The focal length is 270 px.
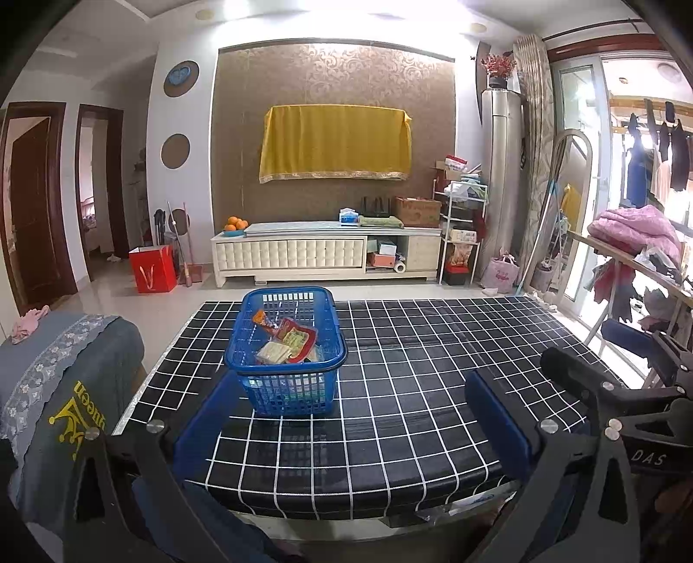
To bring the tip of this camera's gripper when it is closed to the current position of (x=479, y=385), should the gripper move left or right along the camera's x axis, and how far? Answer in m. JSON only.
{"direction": "right", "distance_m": 0.052}

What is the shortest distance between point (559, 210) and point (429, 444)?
2.507 m

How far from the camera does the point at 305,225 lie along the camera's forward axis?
1907 millimetres

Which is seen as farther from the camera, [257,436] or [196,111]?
[196,111]

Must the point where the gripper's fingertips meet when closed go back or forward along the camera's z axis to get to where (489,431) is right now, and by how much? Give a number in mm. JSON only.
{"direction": "back", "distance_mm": 49}

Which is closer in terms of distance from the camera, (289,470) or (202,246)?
(289,470)

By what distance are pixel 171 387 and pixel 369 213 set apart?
1899 mm

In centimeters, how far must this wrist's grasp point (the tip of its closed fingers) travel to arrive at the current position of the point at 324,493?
27.2

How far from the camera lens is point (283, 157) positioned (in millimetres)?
1797

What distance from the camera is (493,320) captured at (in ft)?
2.293

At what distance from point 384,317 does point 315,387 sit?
37.9 cm

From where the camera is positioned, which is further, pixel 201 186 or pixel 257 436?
pixel 201 186

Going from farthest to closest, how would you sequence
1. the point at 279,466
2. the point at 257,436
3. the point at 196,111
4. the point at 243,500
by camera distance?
the point at 196,111
the point at 257,436
the point at 279,466
the point at 243,500

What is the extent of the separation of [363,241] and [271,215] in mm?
807

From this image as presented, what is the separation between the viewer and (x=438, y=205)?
1890mm

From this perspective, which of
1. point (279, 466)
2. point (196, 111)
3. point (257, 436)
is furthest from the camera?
point (196, 111)

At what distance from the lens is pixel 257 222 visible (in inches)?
81.07

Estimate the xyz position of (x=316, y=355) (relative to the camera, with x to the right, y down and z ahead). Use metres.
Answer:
(-0.063, 0.120, 0.477)

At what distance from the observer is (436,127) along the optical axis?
1.880 m

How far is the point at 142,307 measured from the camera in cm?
151.4

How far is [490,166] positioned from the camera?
1.770 m

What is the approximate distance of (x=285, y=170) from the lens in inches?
72.63

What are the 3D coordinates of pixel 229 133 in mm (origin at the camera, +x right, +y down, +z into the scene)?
(-986, -1280, 1714)

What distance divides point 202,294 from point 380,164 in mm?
1691

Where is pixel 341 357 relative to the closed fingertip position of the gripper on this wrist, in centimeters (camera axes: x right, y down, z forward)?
(-1.2, 5.7, 22.5)

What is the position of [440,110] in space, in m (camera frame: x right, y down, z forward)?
(0.776, -1.561, 1.819)

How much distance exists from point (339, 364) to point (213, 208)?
7.008 feet
